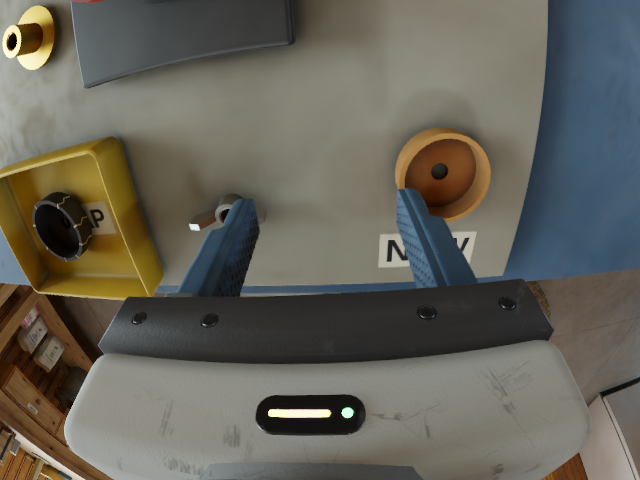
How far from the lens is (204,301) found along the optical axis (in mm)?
79

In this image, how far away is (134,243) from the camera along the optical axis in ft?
0.65

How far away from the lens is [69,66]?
5.95 inches

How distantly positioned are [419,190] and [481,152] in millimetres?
46

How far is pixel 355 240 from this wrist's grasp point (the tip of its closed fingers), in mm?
62

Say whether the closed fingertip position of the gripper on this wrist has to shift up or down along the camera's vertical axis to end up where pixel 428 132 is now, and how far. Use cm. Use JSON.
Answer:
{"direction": "up", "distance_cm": 4.4}

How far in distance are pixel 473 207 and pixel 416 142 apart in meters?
0.05

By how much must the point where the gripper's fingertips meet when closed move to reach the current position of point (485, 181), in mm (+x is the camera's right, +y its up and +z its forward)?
(93, 19, 10)

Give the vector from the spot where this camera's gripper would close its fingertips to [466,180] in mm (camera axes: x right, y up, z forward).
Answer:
(88, 22, 25)

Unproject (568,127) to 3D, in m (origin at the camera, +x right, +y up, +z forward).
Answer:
(0.176, 0.080, 0.176)

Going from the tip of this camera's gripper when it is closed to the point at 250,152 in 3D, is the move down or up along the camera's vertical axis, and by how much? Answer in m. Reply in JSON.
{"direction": "up", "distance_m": 0.037}

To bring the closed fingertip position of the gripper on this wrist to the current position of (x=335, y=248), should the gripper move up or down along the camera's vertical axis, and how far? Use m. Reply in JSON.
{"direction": "down", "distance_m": 0.021}

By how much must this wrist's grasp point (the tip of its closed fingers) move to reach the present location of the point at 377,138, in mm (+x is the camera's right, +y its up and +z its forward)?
(30, 44, 18)

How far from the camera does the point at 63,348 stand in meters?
1.47

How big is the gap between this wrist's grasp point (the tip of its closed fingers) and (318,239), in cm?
5.9

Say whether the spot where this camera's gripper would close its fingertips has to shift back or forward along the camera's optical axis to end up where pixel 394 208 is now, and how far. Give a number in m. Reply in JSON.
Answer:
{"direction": "forward", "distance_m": 0.042}

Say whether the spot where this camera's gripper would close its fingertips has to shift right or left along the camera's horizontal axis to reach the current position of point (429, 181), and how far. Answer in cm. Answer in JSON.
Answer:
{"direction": "right", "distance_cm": 6.3}

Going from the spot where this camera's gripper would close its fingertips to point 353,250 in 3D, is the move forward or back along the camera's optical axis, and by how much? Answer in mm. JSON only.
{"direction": "forward", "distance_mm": 61}

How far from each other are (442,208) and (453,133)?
0.05m

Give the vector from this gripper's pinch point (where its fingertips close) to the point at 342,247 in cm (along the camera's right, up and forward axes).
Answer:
(1.2, -2.0, 6.0)
